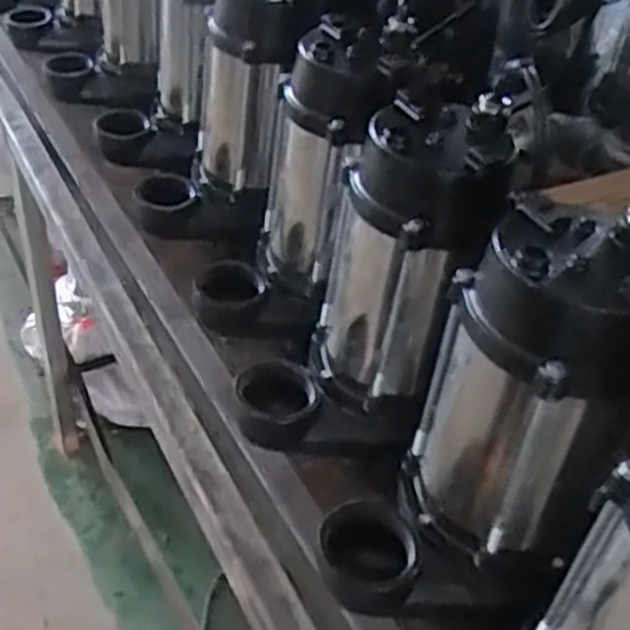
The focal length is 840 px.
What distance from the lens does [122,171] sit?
1.135 metres

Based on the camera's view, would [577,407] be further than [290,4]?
No

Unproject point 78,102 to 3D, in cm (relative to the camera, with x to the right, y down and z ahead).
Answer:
(-35.1, -31.4, 119.4)

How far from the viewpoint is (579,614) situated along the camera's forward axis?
1.873ft

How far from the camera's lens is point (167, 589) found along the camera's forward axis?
1.561 meters

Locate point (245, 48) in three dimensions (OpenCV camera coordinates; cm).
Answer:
(-7.2, -27.9, 85.5)

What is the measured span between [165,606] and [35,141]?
34.13 inches

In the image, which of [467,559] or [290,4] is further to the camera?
[290,4]

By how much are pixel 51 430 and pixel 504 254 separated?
1573mm

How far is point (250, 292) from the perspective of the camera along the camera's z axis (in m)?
0.865

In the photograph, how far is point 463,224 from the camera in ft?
2.103

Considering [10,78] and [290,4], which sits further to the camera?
[10,78]

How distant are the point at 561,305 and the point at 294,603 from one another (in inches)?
14.54

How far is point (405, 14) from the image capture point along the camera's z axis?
0.751 meters

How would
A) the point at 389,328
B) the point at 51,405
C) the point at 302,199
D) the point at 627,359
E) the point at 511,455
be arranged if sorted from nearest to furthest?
1. the point at 627,359
2. the point at 511,455
3. the point at 389,328
4. the point at 302,199
5. the point at 51,405

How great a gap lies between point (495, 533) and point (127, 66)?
83.4cm

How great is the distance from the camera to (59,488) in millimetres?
1772

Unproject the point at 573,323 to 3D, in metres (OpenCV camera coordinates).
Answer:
(0.152, 0.003, 0.523)

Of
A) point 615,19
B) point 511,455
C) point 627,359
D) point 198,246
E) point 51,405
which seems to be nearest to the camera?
point 627,359

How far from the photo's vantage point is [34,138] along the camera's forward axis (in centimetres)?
123.6

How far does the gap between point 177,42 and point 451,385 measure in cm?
63.9

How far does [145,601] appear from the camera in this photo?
1.585 metres

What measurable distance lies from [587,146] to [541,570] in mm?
679
